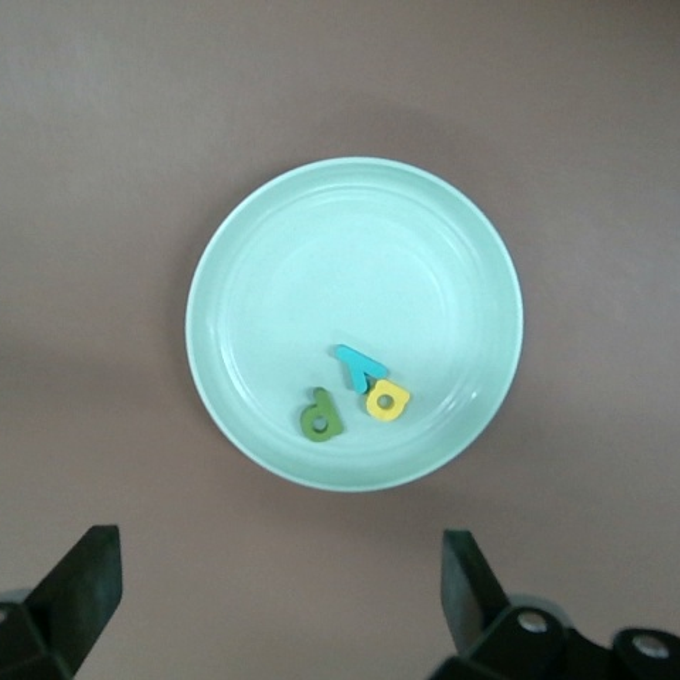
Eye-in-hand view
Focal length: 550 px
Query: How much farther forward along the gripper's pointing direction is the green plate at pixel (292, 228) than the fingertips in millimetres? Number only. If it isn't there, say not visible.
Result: 177
